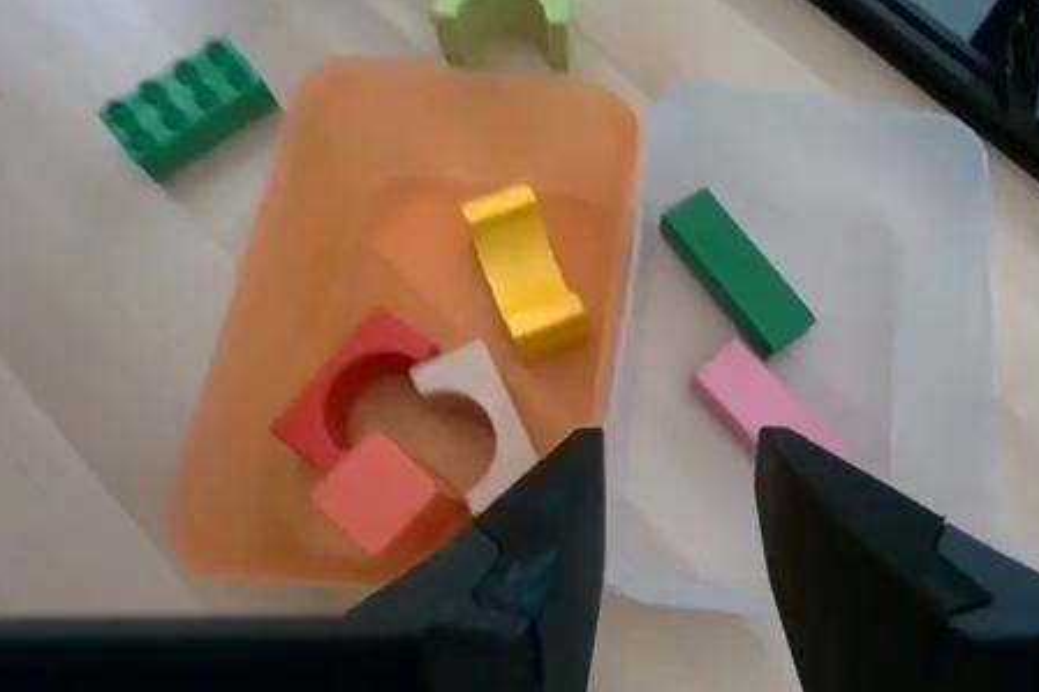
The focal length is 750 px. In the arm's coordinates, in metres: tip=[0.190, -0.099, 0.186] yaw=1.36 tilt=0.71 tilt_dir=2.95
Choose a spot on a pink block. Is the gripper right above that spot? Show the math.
Pink block: at (741, 392)
Spot straight below the gripper: (654, 556)
Gap right in the image ~ 0.035 m
Gap up in the image ~ 0.063 m
Image right, in the arm's axes = (cos(yaw), sin(yaw)) = (cos(1.36), sin(1.36)) = (0.209, 0.978)
Image up, in the arm's axes = (-sin(yaw), cos(yaw)) = (-0.978, 0.209)
Move = gap right * image right + gap up * image up = 0.035 * (0.209, 0.978) + 0.063 * (-0.978, 0.209) = (-0.054, 0.047) m
Target = tip + move = (0.190, -0.099) + (-0.054, 0.047) = (0.136, -0.052) m
Length of the move = sqrt((-0.054)**2 + 0.047**2) = 0.072 m
Lined up (within 0.02 m)? 0.072 >= 0.02, so no
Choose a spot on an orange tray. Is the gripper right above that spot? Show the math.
Orange tray: at (413, 137)
Spot straight below the gripper: (654, 556)
Gap right in the image ~ -0.103 m
Gap up in the image ~ 0.168 m
Image right, in the arm's axes = (cos(yaw), sin(yaw)) = (cos(1.36), sin(1.36)) = (0.209, 0.978)
Image up, in the arm's axes = (-sin(yaw), cos(yaw)) = (-0.978, 0.209)
Move = gap right * image right + gap up * image up = -0.103 * (0.209, 0.978) + 0.168 * (-0.978, 0.209) = (-0.186, -0.066) m
Target = tip + move = (0.190, -0.099) + (-0.186, -0.066) = (0.004, -0.165) m
Length of the move = sqrt((-0.186)**2 + (-0.066)**2) = 0.197 m
Lined up (within 0.02 m)? 0.197 >= 0.02, so no
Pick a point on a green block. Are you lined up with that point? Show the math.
Green block: at (730, 267)
Spot straight below the gripper: (654, 556)
Gap right in the image ~ 0.031 m
Gap up in the image ~ 0.117 m
Image right, in the arm's axes = (cos(yaw), sin(yaw)) = (cos(1.36), sin(1.36)) = (0.209, 0.978)
Image up, in the arm's axes = (-sin(yaw), cos(yaw)) = (-0.978, 0.209)
Move = gap right * image right + gap up * image up = 0.031 * (0.209, 0.978) + 0.117 * (-0.978, 0.209) = (-0.108, 0.055) m
Target = tip + move = (0.190, -0.099) + (-0.108, 0.055) = (0.082, -0.044) m
Length of the move = sqrt((-0.108)**2 + 0.055**2) = 0.121 m
Lined up (within 0.02 m)? 0.121 >= 0.02, so no
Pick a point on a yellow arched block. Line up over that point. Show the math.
Yellow arched block: at (540, 306)
Spot straight below the gripper: (654, 556)
Gap right in the image ~ -0.045 m
Gap up in the image ~ 0.092 m
Image right, in the arm's axes = (cos(yaw), sin(yaw)) = (cos(1.36), sin(1.36)) = (0.209, 0.978)
Image up, in the arm's axes = (-sin(yaw), cos(yaw)) = (-0.978, 0.209)
Move = gap right * image right + gap up * image up = -0.045 * (0.209, 0.978) + 0.092 * (-0.978, 0.209) = (-0.099, -0.025) m
Target = tip + move = (0.190, -0.099) + (-0.099, -0.025) = (0.091, -0.124) m
Length of the move = sqrt((-0.099)**2 + (-0.025)**2) = 0.102 m
Lined up before the move (within 0.02 m)? 0.102 >= 0.02, so no
